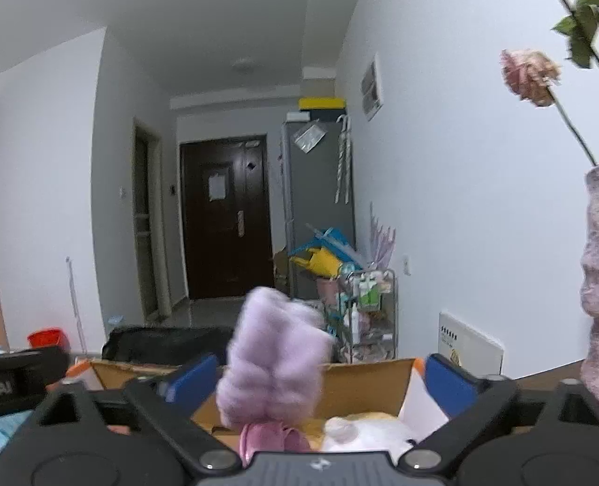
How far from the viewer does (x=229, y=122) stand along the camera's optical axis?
4.416 metres

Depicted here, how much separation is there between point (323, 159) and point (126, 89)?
197.4 centimetres

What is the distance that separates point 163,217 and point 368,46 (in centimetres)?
286.8

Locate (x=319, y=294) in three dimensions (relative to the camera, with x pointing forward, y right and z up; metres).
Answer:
(2.564, 0.150, -0.379)

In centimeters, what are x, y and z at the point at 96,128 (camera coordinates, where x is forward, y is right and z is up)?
(226.5, -157.0, 91.8)

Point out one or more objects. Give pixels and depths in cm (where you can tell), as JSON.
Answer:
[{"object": "purple plush toy", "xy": [273, 358]}, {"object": "cardboard box", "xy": [359, 381], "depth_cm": 27.7}]

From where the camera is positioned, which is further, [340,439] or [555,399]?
[340,439]

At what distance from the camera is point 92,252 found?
225.2 cm

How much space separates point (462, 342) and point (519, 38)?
0.917m

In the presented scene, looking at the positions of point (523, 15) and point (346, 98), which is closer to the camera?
point (523, 15)

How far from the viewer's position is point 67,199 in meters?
2.212

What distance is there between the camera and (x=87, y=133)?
2203 millimetres

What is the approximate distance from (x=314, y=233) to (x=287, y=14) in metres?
1.892

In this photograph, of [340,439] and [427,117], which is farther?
[427,117]

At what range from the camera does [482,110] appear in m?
0.832

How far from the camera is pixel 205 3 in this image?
220.1 cm

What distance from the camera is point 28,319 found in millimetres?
2222

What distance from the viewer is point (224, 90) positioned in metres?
4.117
